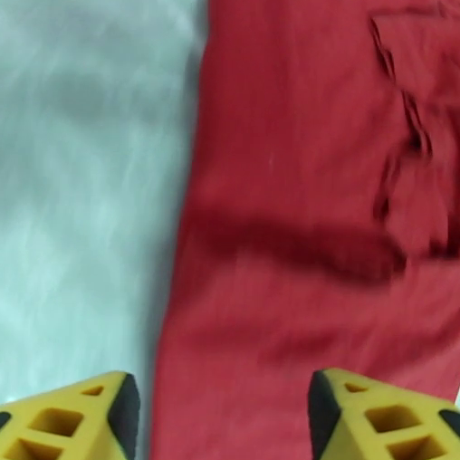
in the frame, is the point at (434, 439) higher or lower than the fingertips lower
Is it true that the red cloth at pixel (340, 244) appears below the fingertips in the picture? no
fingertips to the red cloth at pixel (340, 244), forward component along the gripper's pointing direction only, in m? 0.09 m
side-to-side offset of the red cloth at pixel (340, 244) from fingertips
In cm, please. 5 cm right
